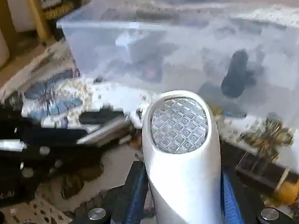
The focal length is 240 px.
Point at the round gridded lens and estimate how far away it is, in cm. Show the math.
Position in the image: (179, 130)
Opposite edges: (150, 125), (208, 125)
Span in the image = 208 - 150 = 58 px
Actual span ≈ 2.7 cm
Distance = focal length * actual span / span in the image = 240 * 2.7 / 58 = 11.2 cm
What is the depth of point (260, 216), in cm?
7.6
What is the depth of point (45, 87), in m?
0.267
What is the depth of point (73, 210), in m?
0.148
